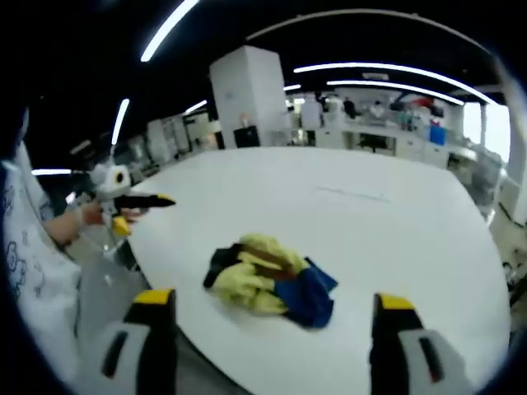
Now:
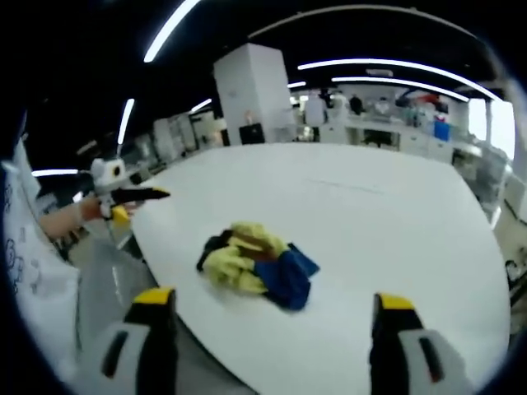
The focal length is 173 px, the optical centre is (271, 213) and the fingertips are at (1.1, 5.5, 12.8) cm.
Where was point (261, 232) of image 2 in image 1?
[276, 247]
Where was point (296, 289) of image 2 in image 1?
[320, 308]
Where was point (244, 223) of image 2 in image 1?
[256, 236]
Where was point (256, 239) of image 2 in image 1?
[272, 255]
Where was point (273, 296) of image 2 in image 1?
[294, 316]
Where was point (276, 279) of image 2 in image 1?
[297, 298]
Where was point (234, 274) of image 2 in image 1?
[250, 294]
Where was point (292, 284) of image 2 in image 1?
[316, 303]
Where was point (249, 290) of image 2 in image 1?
[268, 311]
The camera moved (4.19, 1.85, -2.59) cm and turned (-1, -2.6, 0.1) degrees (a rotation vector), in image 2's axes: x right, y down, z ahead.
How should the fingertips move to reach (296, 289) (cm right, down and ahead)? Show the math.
Match in image 1: (320, 308)
Lens distortion: too large to triangulate
Depth ≈ 23.7 cm
Right of the camera ≈ 3.7 cm
Down from the camera ≈ 11.3 cm
Offset = (right, down, depth) - fingertips = (3.7, 11.3, 23.7) - (1.1, 5.5, 12.8) = (2.6, 5.8, 10.9) cm
Would closing now pinch that exact spot? no
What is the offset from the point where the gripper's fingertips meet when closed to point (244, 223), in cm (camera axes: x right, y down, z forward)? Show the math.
Match in image 1: (256, 236)
Lens distortion: small
Without the rotation = (256, 236) rotated by (1, 2.6, -0.1) degrees = (264, 233)
Parallax in x = 264 - 244 = 20 px
Pixels from centre = 264 - 271 = -7 px
Depth = (focal length * move right - pixels from centre * move ahead) / parallax = (173 * 4.19 - (-7) * (-2.59)) / 20 = (724.87 - 18.13) / 20 = 706.74 / 20 = 35.3 cm
Right of the camera = (x - centre x) * depth / focal length = (244 - 271) * 35.3 / 173 = -5.5 cm
Down from the camera = (y - centre y) * depth / focal length = (223 - 213) * 35.3 / 173 = 2.0 cm
Offset = (right, down, depth) - fingertips = (-5.5, 2.0, 35.3) - (1.1, 5.5, 12.8) = (-6.6, -3.5, 22.5) cm
Would closing now pinch that exact spot? no
